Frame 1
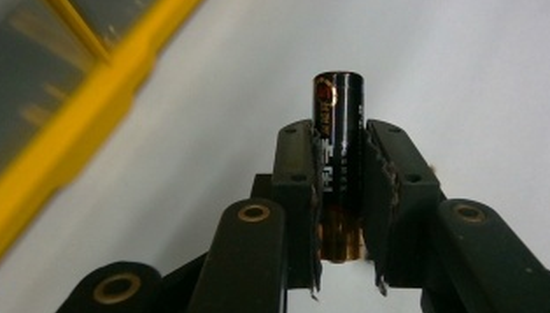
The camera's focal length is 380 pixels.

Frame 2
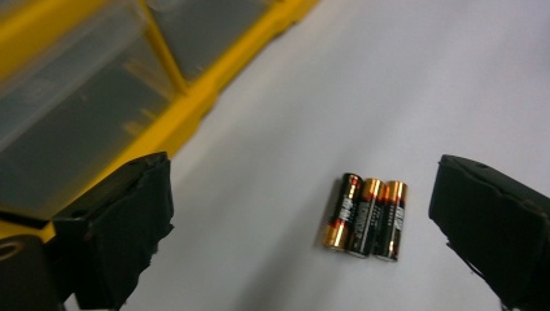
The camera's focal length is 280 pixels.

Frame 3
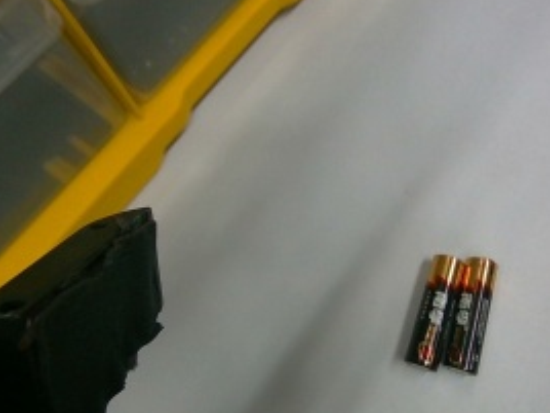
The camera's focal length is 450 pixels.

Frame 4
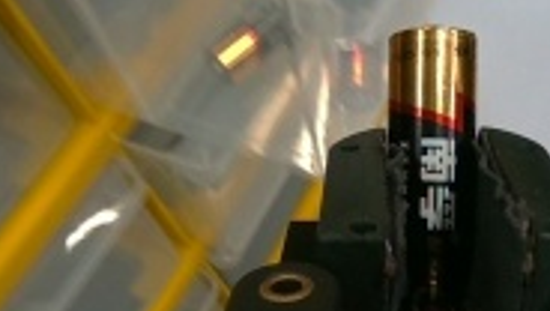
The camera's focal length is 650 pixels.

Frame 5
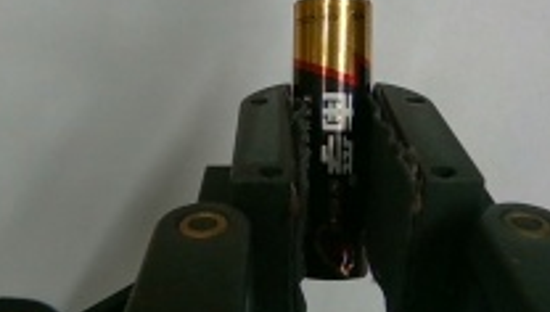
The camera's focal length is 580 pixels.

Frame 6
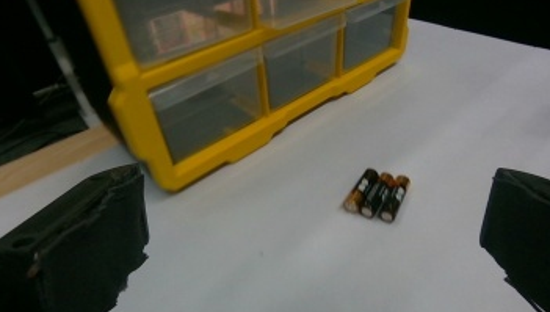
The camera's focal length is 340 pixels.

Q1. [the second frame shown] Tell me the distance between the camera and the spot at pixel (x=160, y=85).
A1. The camera is 17.9 cm from the spot at pixel (x=160, y=85).

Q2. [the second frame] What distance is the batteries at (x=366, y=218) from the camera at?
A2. About 17.2 cm from the camera.

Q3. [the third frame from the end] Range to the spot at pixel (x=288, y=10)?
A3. 13.2 cm or so.

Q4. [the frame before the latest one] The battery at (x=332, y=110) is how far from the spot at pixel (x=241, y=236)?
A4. They're about 2.9 cm apart.

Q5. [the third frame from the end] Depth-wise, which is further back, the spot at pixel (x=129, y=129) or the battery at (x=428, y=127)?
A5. the spot at pixel (x=129, y=129)

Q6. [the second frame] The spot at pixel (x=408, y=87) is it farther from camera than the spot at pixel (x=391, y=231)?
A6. yes

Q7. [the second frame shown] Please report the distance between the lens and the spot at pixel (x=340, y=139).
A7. It's roughly 20.9 cm from the lens.

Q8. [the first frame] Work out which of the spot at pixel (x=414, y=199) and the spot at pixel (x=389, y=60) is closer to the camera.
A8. The spot at pixel (x=414, y=199) is nearer.

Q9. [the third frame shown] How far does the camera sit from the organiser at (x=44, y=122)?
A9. About 17.7 cm.

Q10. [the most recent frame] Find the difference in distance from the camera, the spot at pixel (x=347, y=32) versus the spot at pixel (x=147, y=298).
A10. Approximately 15.9 cm.

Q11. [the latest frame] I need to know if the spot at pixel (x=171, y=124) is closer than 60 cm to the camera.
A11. yes

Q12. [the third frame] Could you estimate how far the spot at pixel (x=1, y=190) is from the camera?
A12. Maybe 17.9 cm.

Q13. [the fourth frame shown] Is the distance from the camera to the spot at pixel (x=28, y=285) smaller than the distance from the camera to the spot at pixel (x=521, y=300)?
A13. no

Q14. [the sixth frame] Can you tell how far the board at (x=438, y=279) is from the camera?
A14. 24.3 cm.

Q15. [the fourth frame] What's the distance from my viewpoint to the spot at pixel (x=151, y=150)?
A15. The depth is 23.0 cm.

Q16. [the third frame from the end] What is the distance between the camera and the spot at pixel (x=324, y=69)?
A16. Roughly 14.8 cm from the viewpoint.

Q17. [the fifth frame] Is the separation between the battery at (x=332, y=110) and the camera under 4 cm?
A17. no

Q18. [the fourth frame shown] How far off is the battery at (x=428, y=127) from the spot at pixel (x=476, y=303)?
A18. ~2.5 cm

